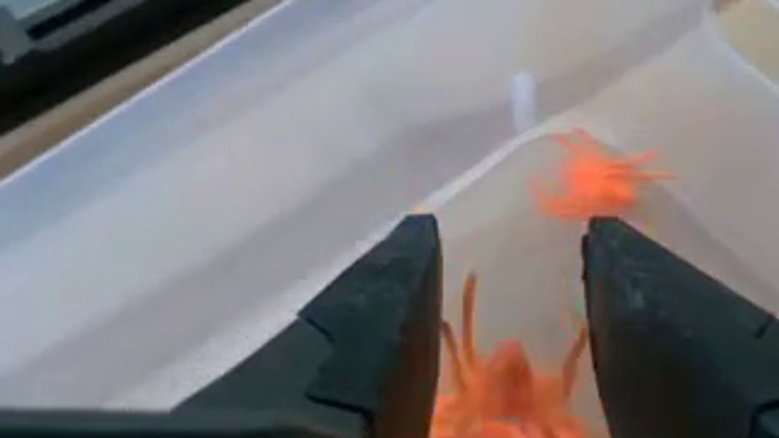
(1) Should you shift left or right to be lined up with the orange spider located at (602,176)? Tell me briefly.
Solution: Right, as far as I can tell.
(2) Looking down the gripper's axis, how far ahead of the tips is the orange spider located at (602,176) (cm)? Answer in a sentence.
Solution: It's 9.4 cm.
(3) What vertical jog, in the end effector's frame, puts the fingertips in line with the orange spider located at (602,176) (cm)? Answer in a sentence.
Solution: Move the gripper 2.9 cm down.
